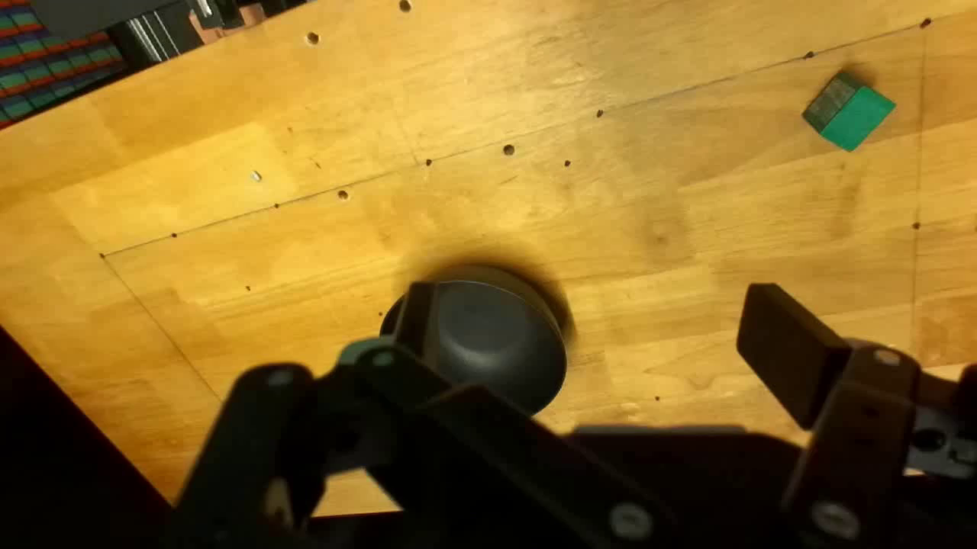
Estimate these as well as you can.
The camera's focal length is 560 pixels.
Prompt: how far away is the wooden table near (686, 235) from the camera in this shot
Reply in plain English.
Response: The wooden table near (686, 235) sits about 48.5 centimetres away.

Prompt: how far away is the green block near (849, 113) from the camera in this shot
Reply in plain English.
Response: The green block near (849, 113) sits about 37.7 centimetres away.

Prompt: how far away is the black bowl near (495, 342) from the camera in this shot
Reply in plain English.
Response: The black bowl near (495, 342) sits about 57.4 centimetres away.

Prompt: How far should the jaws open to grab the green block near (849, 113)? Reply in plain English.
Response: I'd put it at 4.6 centimetres.

